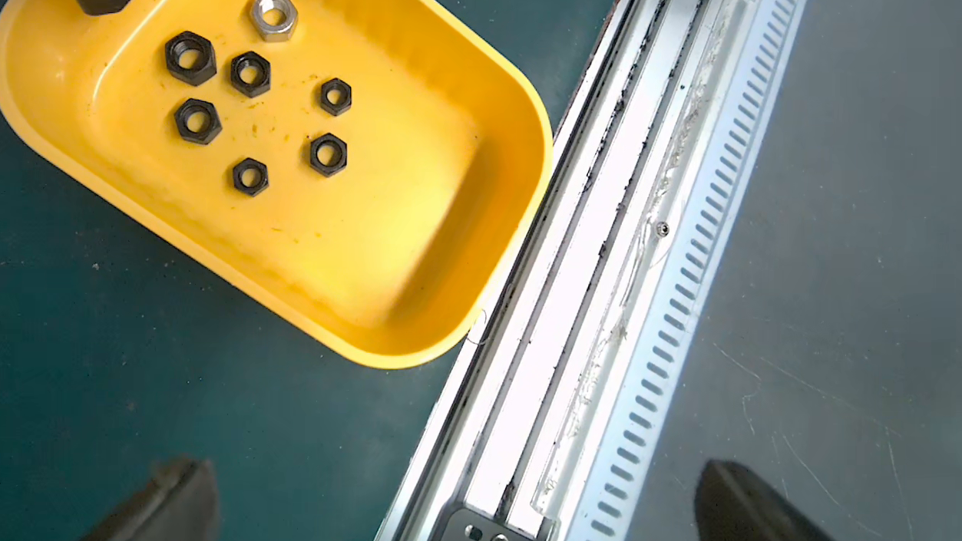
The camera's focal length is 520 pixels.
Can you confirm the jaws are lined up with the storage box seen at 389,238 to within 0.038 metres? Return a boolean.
false
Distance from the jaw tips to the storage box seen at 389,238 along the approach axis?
0.202 metres
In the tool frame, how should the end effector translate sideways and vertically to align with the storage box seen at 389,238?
left 0.040 metres, down 0.071 metres
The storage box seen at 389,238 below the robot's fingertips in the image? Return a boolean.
false
